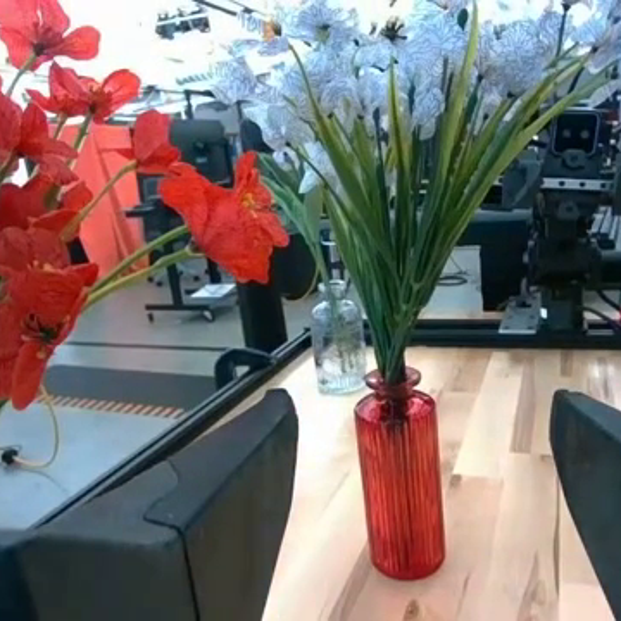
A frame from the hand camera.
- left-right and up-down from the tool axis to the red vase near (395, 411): 1 mm right and 117 mm down
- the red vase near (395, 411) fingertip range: 238 mm
